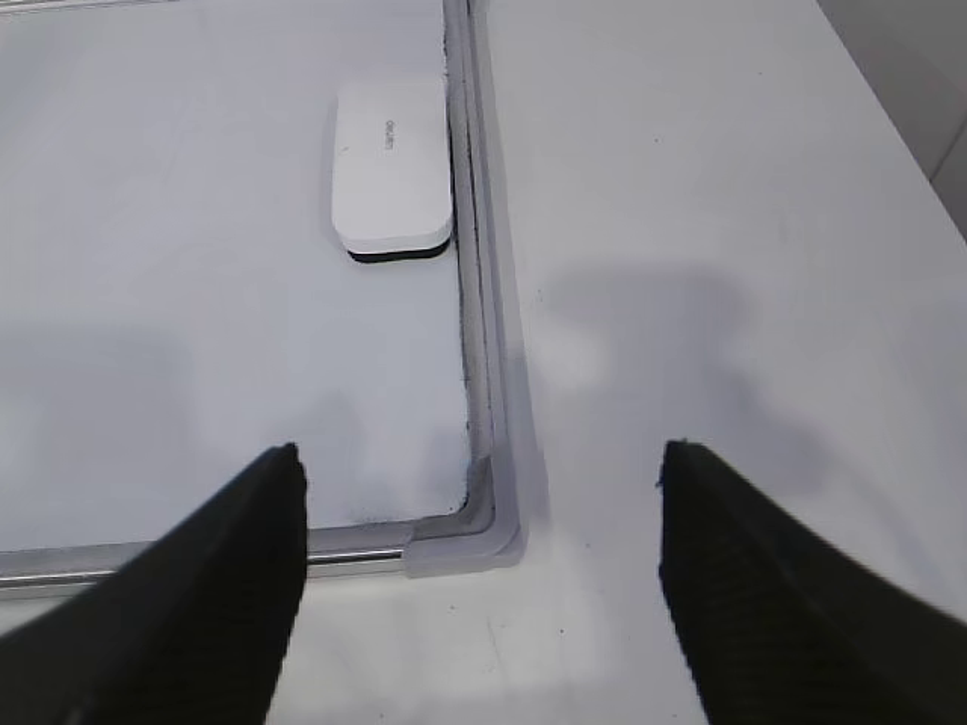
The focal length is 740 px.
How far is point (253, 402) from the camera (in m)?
0.348
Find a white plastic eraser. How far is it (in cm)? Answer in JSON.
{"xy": [390, 166], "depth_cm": 41.1}
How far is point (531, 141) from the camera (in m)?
0.454
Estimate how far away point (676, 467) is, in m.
0.109
